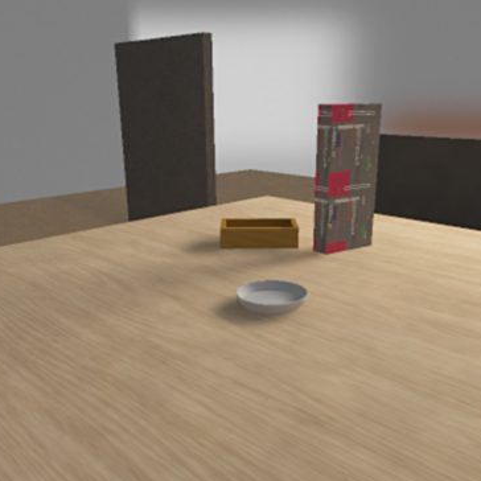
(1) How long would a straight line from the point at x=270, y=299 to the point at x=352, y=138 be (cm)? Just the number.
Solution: 29
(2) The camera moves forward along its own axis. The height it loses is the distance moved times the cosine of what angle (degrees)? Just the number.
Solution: 75
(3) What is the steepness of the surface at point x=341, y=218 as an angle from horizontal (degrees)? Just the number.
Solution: 90
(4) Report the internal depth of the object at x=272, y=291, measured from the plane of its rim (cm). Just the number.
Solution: 1
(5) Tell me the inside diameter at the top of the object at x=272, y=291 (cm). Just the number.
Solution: 8
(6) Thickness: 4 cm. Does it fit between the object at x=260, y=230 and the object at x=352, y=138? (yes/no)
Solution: no
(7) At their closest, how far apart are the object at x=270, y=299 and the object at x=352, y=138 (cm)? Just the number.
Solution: 17
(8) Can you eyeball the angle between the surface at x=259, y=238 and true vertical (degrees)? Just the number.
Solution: 0
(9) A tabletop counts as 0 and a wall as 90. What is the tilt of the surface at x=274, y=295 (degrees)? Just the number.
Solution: 2
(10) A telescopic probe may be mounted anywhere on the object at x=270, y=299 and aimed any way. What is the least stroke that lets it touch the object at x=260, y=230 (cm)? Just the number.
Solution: 19
